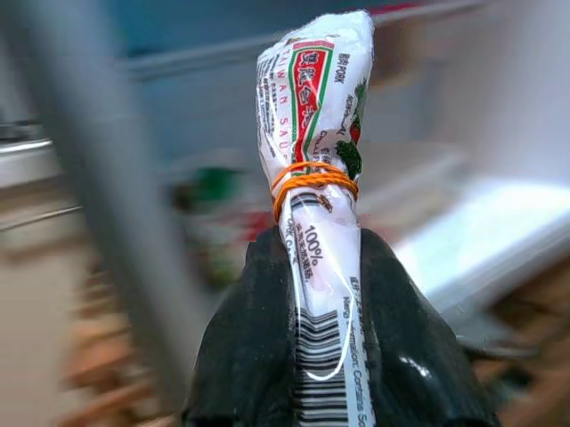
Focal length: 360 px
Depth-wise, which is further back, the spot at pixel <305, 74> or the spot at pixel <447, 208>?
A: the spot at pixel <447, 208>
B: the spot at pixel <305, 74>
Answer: A: the spot at pixel <447, 208>
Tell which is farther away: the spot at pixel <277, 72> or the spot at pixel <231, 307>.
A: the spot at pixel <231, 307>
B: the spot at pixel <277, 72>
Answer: B: the spot at pixel <277, 72>
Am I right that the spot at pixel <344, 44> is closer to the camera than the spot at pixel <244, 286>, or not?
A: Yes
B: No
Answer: B: No
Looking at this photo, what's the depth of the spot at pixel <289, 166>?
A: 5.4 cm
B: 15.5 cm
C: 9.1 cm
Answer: C: 9.1 cm
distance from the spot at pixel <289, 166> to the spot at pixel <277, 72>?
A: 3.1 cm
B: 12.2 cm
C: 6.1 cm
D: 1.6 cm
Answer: A: 3.1 cm
